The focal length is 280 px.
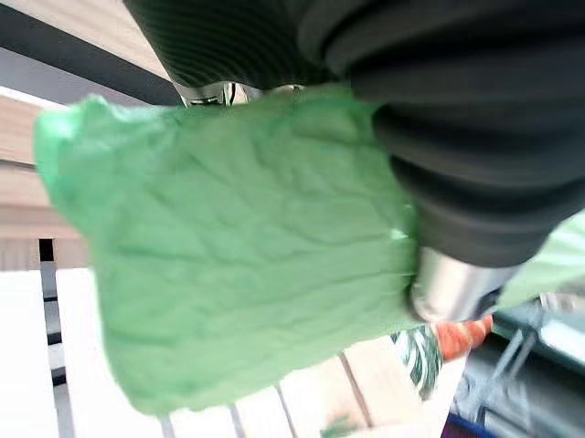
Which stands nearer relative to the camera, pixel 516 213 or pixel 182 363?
pixel 516 213

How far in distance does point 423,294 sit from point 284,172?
60mm

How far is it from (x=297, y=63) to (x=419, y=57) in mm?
41

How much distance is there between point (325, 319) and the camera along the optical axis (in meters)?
0.103

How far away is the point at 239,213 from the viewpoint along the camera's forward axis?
8.0cm

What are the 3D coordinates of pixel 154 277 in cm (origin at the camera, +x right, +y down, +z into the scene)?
(-4.3, 1.3, 8.7)

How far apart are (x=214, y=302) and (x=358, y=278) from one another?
0.152 ft

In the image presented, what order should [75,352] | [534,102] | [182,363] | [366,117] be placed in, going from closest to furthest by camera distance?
[534,102] → [366,117] → [182,363] → [75,352]

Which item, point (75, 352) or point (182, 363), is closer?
point (182, 363)

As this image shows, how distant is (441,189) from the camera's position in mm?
61

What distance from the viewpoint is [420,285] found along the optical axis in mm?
94

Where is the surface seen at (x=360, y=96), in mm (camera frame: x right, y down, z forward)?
(13, -30, 62)

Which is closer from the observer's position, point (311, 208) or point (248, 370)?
point (311, 208)

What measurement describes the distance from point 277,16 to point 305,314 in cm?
8.2

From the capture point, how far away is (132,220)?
0.083 metres

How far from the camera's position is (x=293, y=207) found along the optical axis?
78 mm

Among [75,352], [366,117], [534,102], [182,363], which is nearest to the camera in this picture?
[534,102]

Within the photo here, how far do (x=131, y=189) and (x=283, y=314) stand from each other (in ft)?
0.193

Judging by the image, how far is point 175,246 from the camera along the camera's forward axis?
0.085 m

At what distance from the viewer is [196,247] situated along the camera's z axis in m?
0.084

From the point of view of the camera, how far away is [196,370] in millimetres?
99

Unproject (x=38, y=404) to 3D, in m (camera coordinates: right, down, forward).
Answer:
(-0.206, 0.134, 0.226)

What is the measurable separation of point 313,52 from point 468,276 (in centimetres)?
6.8
